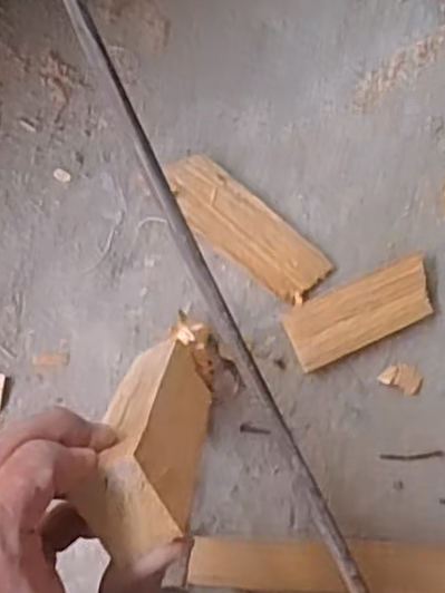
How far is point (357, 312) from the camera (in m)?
0.430
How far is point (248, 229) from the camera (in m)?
0.425
